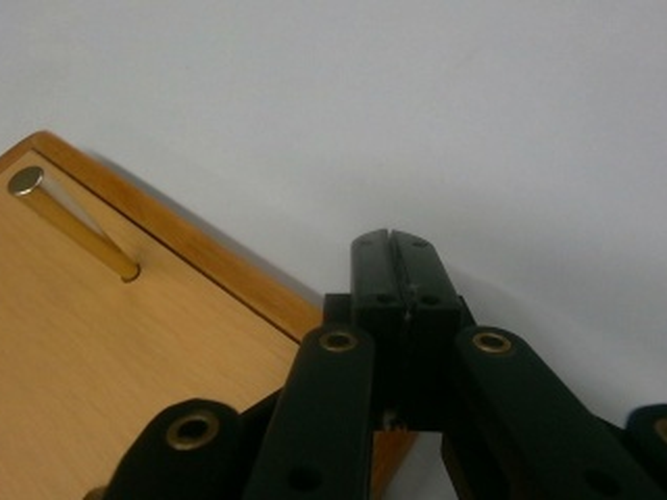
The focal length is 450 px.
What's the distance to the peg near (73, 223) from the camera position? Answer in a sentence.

The distance from the camera to the peg near (73, 223) is 107 millimetres.

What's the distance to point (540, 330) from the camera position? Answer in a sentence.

The distance from the camera to point (540, 330) is 118 millimetres.

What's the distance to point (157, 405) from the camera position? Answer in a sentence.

The distance from the camera to point (157, 405) is 103 millimetres.

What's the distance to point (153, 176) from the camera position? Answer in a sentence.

The distance from the camera to point (153, 176) is 178 millimetres.

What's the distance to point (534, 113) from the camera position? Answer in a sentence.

The distance from the camera to point (534, 113) is 157 millimetres.

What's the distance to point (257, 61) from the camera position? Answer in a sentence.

The distance from the camera to point (257, 61) is 203 millimetres.

